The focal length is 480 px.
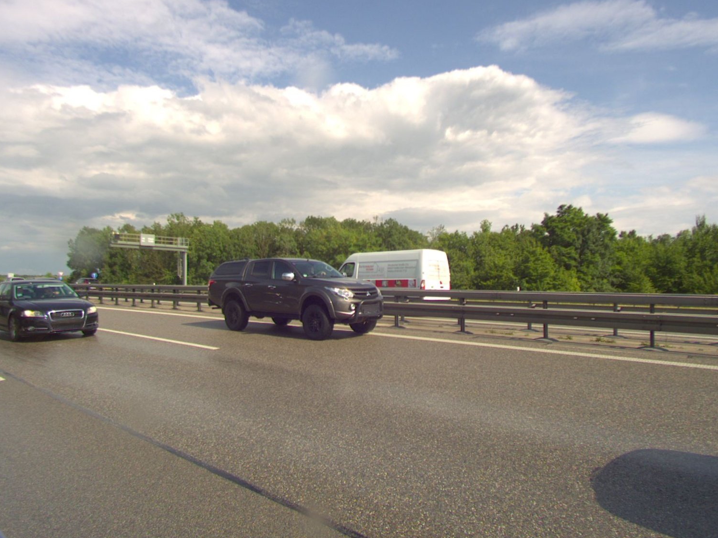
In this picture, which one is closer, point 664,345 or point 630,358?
point 630,358

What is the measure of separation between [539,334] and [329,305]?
5143 mm

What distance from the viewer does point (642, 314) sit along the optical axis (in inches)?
359

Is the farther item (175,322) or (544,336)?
(175,322)

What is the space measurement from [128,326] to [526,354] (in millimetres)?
11210

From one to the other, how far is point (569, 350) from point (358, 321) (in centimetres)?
460

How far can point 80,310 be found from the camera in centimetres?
1175

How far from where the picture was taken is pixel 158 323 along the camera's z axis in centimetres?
1448

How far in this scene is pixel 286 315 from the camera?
11.1 m

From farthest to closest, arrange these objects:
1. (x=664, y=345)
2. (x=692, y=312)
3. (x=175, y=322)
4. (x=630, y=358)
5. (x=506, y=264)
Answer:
1. (x=506, y=264)
2. (x=175, y=322)
3. (x=692, y=312)
4. (x=664, y=345)
5. (x=630, y=358)

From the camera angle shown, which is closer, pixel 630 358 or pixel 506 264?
pixel 630 358

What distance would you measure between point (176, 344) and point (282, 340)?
2.23 meters

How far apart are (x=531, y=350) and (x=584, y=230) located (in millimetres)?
53447

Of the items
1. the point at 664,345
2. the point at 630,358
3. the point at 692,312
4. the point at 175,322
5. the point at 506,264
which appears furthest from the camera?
the point at 506,264

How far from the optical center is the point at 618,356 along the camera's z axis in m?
8.17

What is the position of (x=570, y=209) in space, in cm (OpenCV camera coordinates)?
(2544, -703, 5868)

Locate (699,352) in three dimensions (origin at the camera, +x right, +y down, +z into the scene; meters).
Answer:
(5.99, 1.44, 8.63)

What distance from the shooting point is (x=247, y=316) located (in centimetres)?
1335

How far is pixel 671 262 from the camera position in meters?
47.7

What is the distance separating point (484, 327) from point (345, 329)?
4.12 m

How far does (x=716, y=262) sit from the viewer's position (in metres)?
45.3

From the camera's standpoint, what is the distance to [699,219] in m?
52.1

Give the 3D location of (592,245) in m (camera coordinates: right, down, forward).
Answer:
(26.94, -2.69, 56.24)
